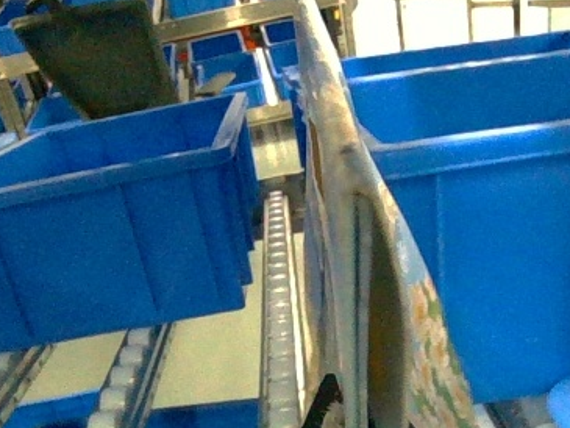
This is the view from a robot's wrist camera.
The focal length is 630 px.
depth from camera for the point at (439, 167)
Approximately 32.7 cm.
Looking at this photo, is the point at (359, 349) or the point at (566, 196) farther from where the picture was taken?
The point at (566, 196).
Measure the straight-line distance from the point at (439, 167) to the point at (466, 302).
Approximately 8.5 cm.
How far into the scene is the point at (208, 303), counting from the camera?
Approximately 64.5 cm.
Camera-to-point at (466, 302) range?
Approximately 36.0 cm.
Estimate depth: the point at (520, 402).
Approximately 39.9 cm.
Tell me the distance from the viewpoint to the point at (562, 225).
Approximately 34.8 cm.
